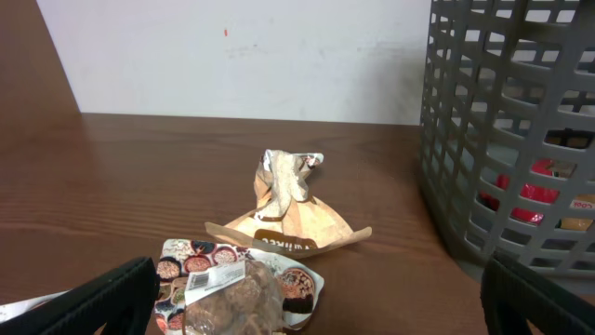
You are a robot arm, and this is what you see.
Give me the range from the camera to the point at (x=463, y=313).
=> 264 mm or so.
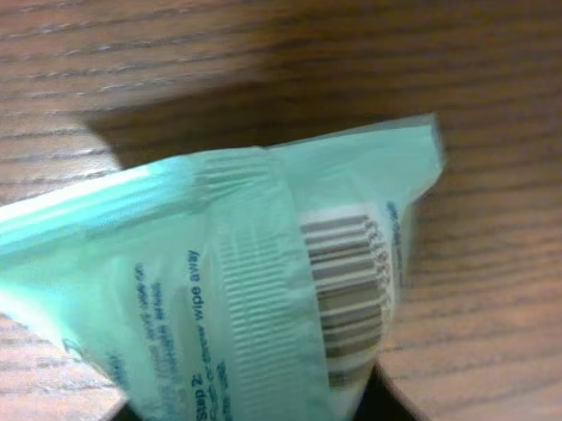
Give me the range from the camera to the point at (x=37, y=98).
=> 81 mm or so.
